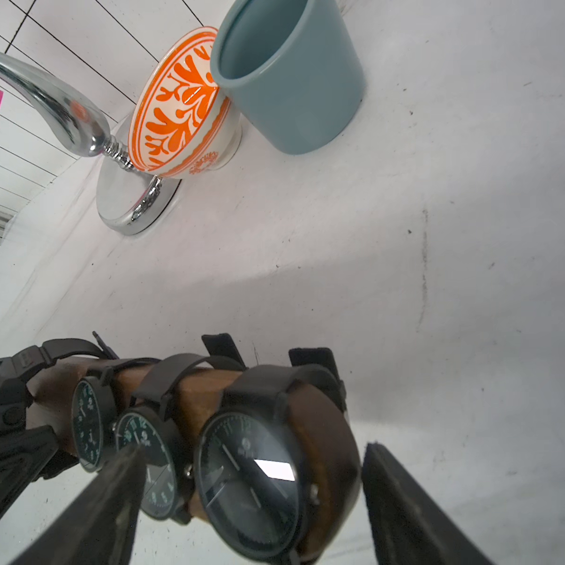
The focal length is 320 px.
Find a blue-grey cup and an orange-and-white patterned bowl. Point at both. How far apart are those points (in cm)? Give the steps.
Blue-grey cup: at (292, 84), depth ≈ 17.4 cm
Orange-and-white patterned bowl: at (180, 108), depth ≈ 29.7 cm
Difference across the image ≈ 10.3 cm
Depth difference = 29.7 - 17.4 = 12.3 cm
Distance = √(difference across the image² + depth difference²) = √(10.3² + 12.3²) = 16.0 cm
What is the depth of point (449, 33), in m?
0.186
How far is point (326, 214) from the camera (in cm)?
20.7
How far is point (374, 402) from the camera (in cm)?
16.1
